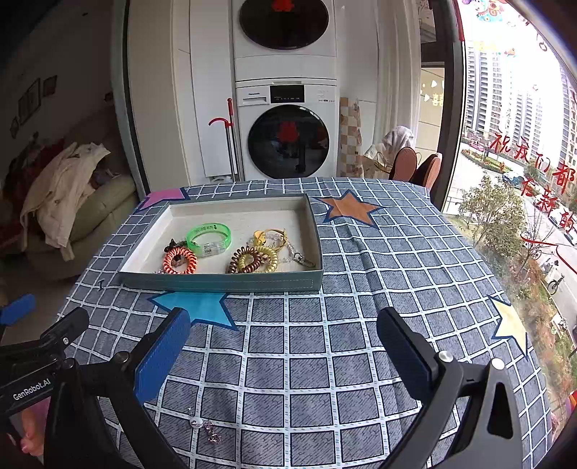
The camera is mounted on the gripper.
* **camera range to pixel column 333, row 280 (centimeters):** 28.7
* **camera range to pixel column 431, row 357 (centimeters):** 6.0
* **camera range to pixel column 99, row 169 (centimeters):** 88.9
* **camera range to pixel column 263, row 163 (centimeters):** 132.0
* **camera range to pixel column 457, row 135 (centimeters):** 74.4
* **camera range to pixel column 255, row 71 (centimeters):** 96.2
